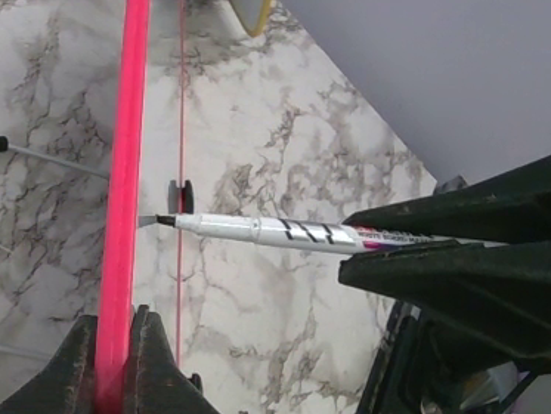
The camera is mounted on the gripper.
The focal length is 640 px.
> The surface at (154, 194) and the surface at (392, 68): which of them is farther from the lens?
the surface at (392, 68)
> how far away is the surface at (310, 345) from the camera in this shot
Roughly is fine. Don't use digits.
fifty-six centimetres
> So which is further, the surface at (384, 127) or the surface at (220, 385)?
the surface at (384, 127)
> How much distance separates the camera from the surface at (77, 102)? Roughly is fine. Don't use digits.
fifty-one centimetres
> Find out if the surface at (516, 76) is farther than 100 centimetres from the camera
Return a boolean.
false
